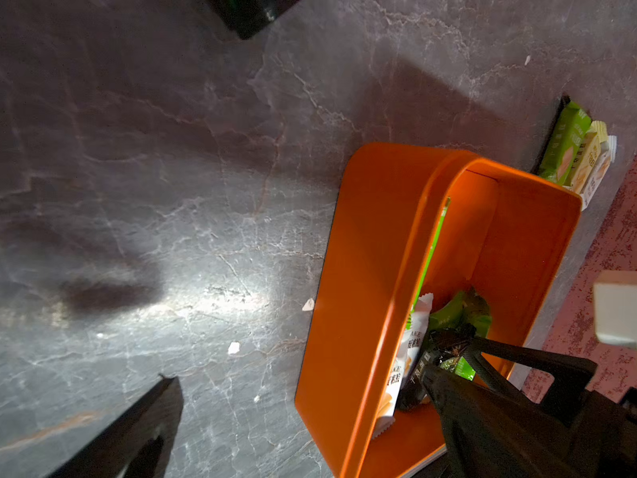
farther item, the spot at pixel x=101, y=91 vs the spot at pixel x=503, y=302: the spot at pixel x=503, y=302
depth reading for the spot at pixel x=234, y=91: 10.7 cm
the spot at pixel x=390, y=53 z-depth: 14.2 cm
